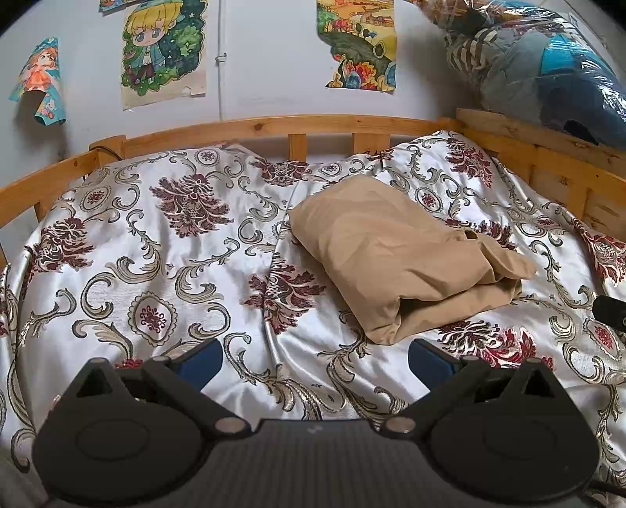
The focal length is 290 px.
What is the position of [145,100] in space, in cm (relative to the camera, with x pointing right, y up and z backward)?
(-48.8, 49.2, -62.0)

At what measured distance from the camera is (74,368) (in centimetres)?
17.1

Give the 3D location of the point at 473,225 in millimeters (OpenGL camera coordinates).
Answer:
(327, 96, -536)

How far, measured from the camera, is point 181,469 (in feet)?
0.138

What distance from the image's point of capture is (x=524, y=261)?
0.314 meters

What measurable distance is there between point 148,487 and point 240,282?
14.40 inches

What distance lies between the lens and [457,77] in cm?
71.9

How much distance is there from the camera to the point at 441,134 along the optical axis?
2.416 ft

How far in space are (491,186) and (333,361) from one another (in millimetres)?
635

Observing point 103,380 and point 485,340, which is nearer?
point 103,380

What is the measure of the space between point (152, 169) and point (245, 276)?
33.9cm

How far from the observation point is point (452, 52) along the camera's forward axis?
62.8 centimetres

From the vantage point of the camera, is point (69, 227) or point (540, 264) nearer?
point (69, 227)

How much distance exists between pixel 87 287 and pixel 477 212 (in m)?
0.696

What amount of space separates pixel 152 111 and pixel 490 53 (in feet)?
3.105

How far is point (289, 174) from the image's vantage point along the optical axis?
718mm

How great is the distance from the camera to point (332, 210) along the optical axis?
15.73 inches

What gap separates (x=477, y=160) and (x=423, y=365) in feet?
2.462

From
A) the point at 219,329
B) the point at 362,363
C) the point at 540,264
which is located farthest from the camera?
the point at 540,264

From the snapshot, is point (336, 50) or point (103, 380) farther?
point (336, 50)

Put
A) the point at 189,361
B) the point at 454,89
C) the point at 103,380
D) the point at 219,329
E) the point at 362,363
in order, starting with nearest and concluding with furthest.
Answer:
the point at 103,380 → the point at 189,361 → the point at 362,363 → the point at 219,329 → the point at 454,89

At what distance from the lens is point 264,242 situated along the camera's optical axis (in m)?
0.503

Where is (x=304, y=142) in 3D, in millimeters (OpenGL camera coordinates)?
(-31, 365, -762)
